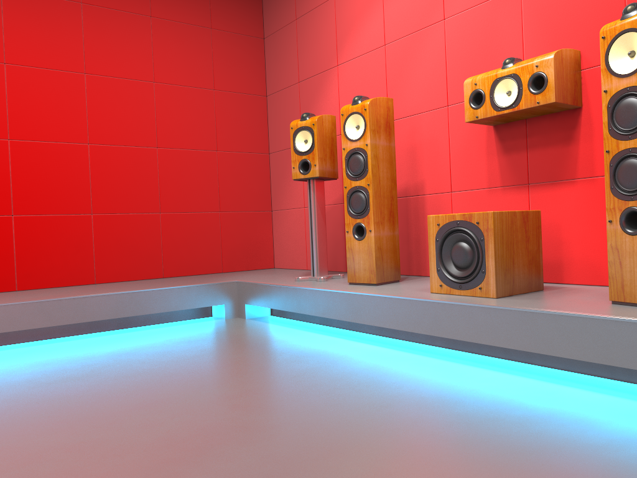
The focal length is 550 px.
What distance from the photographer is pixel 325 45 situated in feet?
13.5

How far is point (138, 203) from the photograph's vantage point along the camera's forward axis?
4132mm

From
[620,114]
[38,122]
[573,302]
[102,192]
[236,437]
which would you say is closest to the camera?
[236,437]

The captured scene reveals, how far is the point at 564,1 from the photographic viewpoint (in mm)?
2610

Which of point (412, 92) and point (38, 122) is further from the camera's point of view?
point (38, 122)

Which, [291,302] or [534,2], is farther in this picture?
[291,302]

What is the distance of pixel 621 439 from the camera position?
55.0 inches

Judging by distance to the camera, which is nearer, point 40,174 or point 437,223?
point 437,223

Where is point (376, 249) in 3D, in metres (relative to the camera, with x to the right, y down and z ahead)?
(0.31, 0.06, 2.98)

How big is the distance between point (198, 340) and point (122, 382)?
806 millimetres

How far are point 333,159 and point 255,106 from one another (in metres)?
1.51

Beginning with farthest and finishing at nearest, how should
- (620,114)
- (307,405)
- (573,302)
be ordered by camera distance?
(573,302) → (620,114) → (307,405)

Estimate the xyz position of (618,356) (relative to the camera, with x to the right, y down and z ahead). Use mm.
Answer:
(927, 365, 1708)

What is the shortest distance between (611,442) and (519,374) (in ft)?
2.12

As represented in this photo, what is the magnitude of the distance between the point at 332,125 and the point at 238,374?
1873 mm

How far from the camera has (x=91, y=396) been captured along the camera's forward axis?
6.52 ft

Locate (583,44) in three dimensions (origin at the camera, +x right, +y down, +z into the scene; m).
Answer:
(1.22, -0.90, 2.55)

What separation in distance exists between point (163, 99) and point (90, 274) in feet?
4.70

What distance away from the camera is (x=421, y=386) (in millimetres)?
1931

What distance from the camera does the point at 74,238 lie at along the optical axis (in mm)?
3867

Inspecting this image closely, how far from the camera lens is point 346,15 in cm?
390

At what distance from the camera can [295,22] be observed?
4403 millimetres

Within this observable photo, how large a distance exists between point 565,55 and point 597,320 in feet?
4.35
